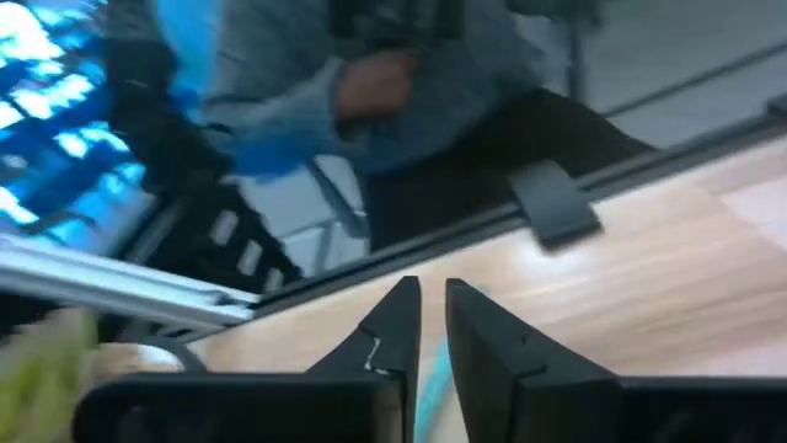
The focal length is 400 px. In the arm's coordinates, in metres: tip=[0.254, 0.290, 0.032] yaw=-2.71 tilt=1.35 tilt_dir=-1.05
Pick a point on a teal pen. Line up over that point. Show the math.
Teal pen: at (428, 388)
Spot straight below the gripper: (477, 393)
Offset right in the picture ≈ -0.017 m
Offset up in the picture ≈ 0.006 m
Picture right, in the arm's axes = (cos(yaw), sin(yaw)) = (cos(-2.71), sin(-2.71)) = (-0.908, -0.418)
Picture up, in the arm's axes = (-sin(yaw), cos(yaw)) = (0.418, -0.908)
Move = offset right × picture right + offset up × picture up = -0.017 × (-0.908, -0.418) + 0.006 × (0.418, -0.908) = (0.018, 0.002) m
Target = tip + move = (0.254, 0.290) + (0.018, 0.002) = (0.272, 0.292) m
Distance to move = √(0.018² + 0.002²) = 0.018 m
Already lined up (within 0.02 m)? 0.018 < 0.02, so yes
